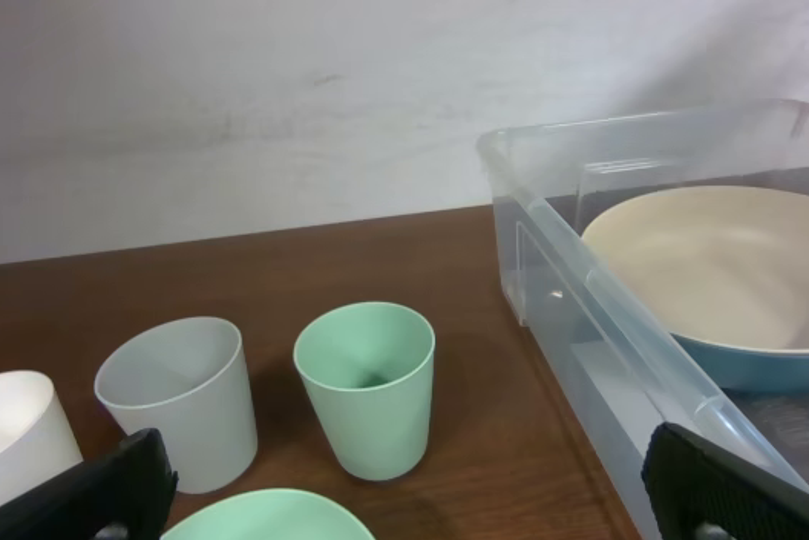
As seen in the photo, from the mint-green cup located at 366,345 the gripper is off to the right.
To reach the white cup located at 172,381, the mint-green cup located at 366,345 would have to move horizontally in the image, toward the left.
